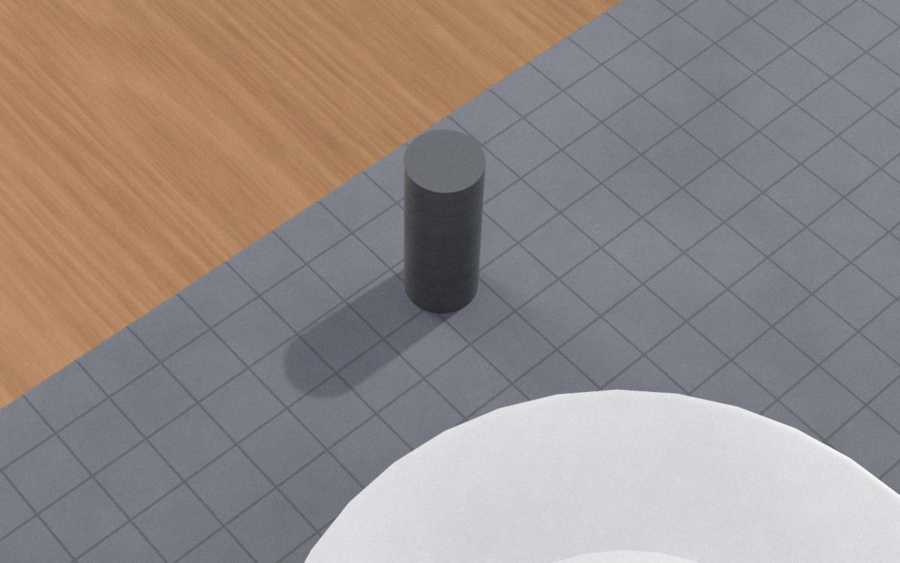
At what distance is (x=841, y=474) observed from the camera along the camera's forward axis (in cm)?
47.5

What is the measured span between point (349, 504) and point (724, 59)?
235 millimetres

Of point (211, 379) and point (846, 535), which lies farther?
point (211, 379)

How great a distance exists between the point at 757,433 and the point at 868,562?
0.048 meters

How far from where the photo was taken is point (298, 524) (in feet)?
1.588

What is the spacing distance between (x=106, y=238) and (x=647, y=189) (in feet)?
2.703

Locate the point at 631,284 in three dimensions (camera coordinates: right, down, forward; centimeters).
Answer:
(6.0, 0.1, 53.8)

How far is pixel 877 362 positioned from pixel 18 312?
2.891 ft

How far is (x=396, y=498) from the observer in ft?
1.538

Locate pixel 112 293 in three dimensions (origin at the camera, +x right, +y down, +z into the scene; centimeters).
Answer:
(-26.4, 1.0, 127.9)

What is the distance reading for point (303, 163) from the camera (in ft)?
4.462

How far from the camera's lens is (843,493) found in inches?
18.64

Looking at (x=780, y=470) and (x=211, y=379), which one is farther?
(x=211, y=379)

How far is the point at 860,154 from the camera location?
57.2 centimetres

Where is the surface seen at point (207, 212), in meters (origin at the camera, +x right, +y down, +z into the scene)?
(-0.197, -0.056, 1.328)

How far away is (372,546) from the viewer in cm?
46.2

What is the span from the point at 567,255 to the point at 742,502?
0.109 metres

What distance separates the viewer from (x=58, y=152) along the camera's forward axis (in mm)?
1361

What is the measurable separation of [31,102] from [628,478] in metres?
1.020

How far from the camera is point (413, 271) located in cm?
51.7
